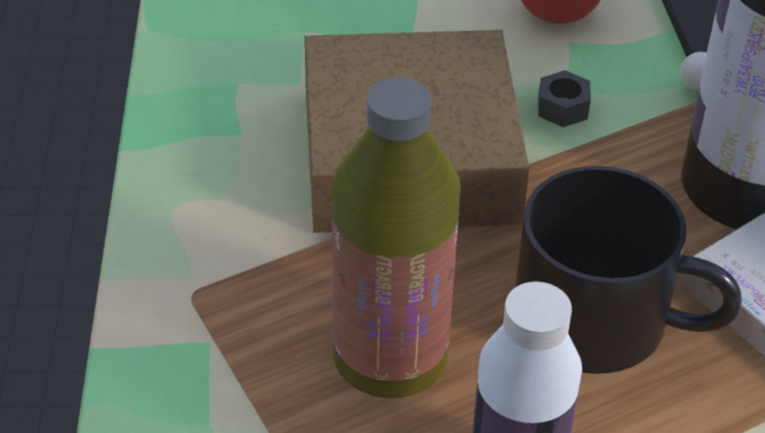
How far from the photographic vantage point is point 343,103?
0.93 meters

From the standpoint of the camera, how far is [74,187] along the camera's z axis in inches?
86.57

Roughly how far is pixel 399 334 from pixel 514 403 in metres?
0.10

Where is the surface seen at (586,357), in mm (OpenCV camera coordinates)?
(111, 77, 841)

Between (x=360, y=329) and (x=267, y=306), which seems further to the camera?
(x=267, y=306)

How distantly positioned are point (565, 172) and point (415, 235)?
0.457ft

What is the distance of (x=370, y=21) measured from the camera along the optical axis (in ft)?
3.49

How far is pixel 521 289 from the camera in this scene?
71.0 centimetres

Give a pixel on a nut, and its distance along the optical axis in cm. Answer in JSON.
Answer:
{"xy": [564, 89], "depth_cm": 100.6}

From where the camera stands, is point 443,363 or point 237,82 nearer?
point 443,363

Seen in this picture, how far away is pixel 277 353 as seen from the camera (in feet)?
2.81

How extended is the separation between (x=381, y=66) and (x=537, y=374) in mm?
303

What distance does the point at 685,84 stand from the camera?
1012 mm

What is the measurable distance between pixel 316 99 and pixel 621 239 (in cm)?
20.0

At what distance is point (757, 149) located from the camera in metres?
0.88

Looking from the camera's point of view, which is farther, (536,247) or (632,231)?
(632,231)

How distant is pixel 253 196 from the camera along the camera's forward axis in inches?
37.11

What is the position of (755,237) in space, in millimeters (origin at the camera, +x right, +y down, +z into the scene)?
(215, 12, 894)
